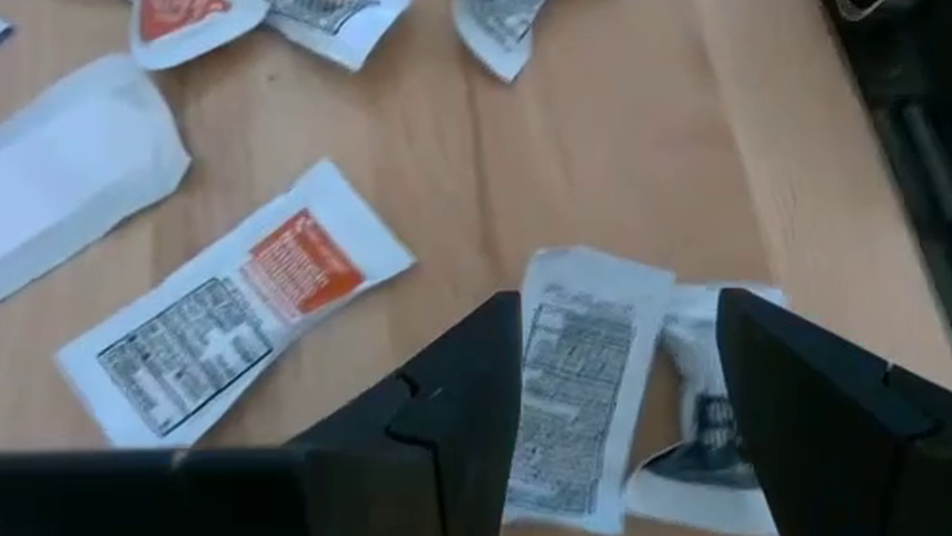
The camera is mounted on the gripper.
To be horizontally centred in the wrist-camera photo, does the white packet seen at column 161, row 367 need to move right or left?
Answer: right
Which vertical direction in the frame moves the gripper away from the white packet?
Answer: up
